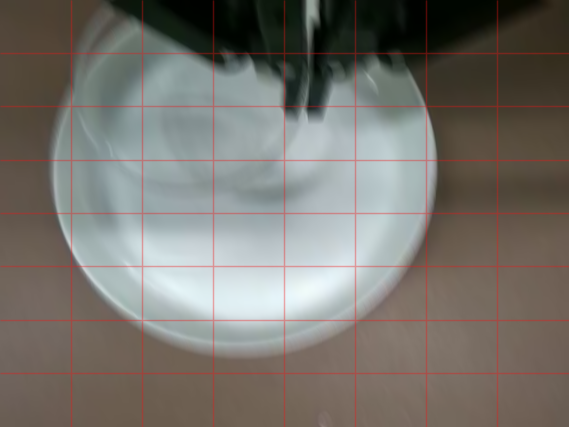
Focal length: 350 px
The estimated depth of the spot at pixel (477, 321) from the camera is 17 cm.
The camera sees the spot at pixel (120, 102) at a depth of 19 cm.
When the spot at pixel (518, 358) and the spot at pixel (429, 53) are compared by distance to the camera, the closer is the spot at pixel (429, 53).
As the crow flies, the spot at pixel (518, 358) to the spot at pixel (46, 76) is 29 cm.
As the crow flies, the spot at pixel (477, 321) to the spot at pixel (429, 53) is 13 cm.
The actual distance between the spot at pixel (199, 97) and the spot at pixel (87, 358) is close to 15 cm.
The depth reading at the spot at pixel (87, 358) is 17 cm.
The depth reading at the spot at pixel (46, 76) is 20 cm.
